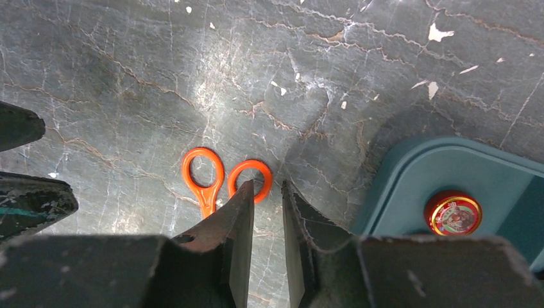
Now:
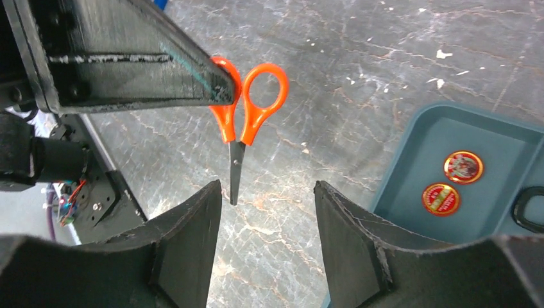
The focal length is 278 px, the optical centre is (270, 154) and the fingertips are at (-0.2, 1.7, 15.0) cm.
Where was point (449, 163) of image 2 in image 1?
[438, 215]
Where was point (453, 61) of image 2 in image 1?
[455, 47]
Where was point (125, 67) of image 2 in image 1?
out of view
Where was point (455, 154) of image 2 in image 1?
[448, 202]
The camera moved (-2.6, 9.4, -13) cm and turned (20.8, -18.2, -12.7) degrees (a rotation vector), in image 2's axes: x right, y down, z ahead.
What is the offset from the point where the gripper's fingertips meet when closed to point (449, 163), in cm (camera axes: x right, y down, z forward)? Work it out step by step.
Match in image 1: (438, 215)
Lens distortion: small
With the camera's turn undone = (438, 215) rotated by (-20.8, 18.2, 12.7) degrees = (618, 461)
Disparity in y = 461 - 163 = 298 px
Pixels from centre = 461 - 154 = 307 px
Depth = (focal length * move down - pixels from centre * move ahead) / disparity = (278 * 9.4 - 307 * (-13)) / 298 = (2613.2 - (-3991)) / 298 = 6604.2 / 298 = 22.2 cm
Right of the camera = (x - centre x) * depth / focal length = (449 - 270) * 22.2 / 278 = 14.3 cm
Down from the camera = (y - centre y) * depth / focal length = (163 - 154) * 22.2 / 278 = 0.7 cm
Offset = (right, down, depth) - fingertips = (14.3, 0.7, 22.2) - (-0.2, 1.7, 15.0) = (14.5, -1.0, 7.2) cm
Would the fingertips close on that exact spot? no
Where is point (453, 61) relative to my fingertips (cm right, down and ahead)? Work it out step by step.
Match in image 1: (455, 47)
Lens distortion: small
With the camera's turn undone = (455, 47) rotated by (-20.8, 18.2, 12.7) degrees = (621, 201)
Disparity in x = 621 - 453 = 168 px
Pixels from centre = 621 - 270 = 351 px
Depth = (focal length * move right - pixels from centre * move ahead) / disparity = (278 * (-2.6) - 351 * (-13)) / 168 = (-722.8 - (-4563)) / 168 = 3840.2 / 168 = 22.9 cm
Right of the camera ~ 15.2 cm
Down from the camera ~ -7.8 cm
Offset = (right, down, depth) - fingertips = (15.2, -7.8, 22.9) - (-0.2, 1.7, 15.0) = (15.4, -9.5, 7.9) cm
Would the fingertips close on that exact spot? no
